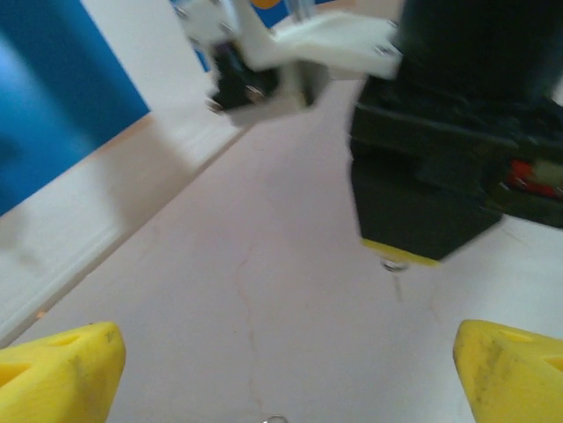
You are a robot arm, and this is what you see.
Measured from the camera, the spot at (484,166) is 90 mm away.
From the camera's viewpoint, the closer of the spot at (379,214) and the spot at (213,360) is the spot at (379,214).
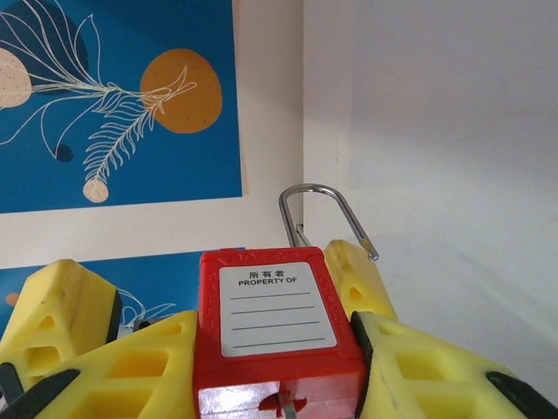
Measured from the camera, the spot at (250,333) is 79 mm away.
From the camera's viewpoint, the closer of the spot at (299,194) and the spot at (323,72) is the spot at (323,72).
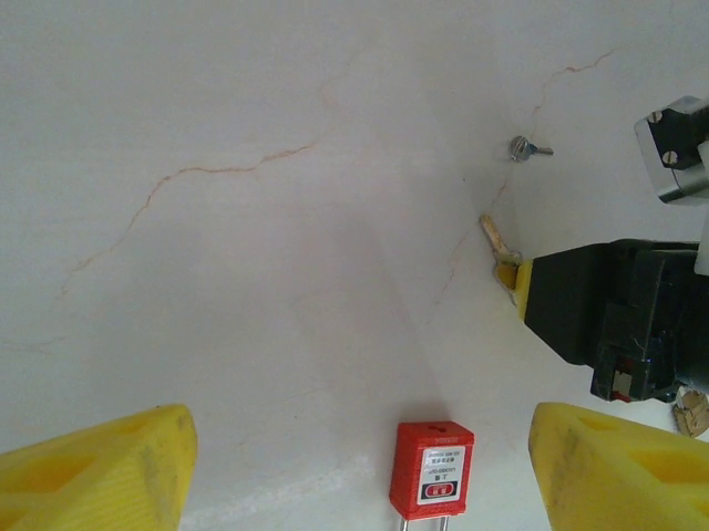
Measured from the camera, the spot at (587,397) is 302 mm away.
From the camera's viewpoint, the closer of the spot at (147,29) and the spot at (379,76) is the spot at (147,29).
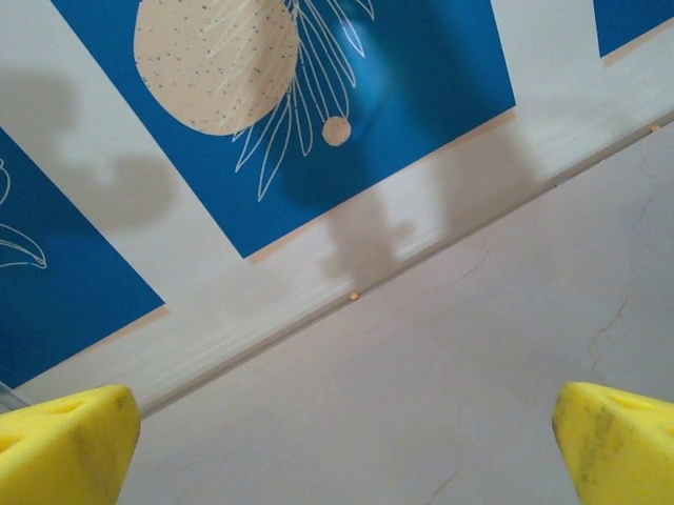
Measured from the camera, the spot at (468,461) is 350 mm away.
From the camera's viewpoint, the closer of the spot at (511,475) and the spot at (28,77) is the spot at (511,475).
